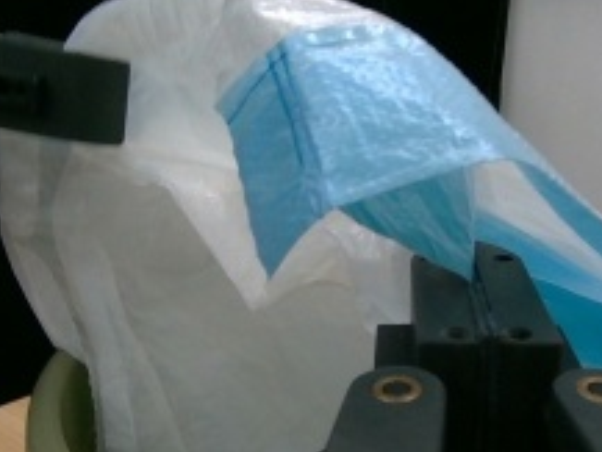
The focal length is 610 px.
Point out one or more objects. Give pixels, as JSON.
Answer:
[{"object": "blue band", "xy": [362, 120]}]

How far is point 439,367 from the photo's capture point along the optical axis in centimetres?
7.7

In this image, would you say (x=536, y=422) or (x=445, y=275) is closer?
(x=536, y=422)

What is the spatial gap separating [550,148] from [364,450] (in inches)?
76.01

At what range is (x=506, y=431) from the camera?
0.244 ft

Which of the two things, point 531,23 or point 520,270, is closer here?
point 520,270

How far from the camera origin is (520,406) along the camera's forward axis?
7.4 cm

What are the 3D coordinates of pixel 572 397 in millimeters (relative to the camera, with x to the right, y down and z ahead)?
(31, 20, 64)

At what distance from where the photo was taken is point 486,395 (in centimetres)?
7.6

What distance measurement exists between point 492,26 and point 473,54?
0.302ft

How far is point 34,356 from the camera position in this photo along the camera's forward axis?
1.247m

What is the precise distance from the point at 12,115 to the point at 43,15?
3.403 feet

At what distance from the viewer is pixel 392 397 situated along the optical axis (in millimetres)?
68

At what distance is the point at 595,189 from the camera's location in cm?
172.8

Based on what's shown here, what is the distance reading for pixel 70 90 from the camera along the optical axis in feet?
0.597

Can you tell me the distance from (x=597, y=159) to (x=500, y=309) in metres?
1.854

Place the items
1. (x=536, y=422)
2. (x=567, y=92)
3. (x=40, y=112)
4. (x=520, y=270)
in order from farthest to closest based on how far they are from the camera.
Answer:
(x=567, y=92) → (x=40, y=112) → (x=520, y=270) → (x=536, y=422)

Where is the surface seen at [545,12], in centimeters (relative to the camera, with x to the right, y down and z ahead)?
(73.0, -64.4, 174.1)
